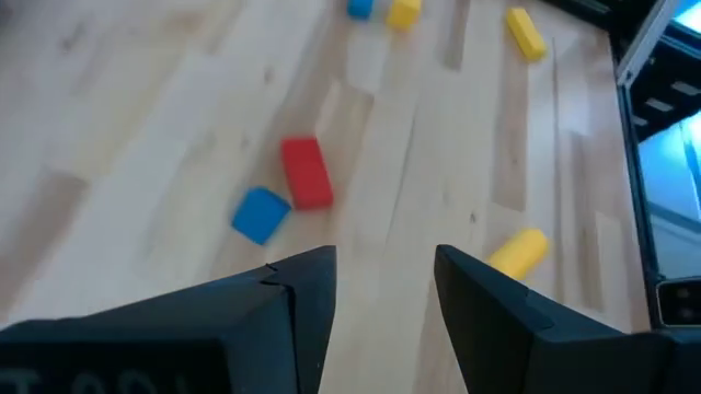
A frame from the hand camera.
1. Looking at the picture, what's the actual width of the red block? Measure in m.
0.033 metres
2. What distance separates the red block from the camera? Measure in m.
0.294 metres
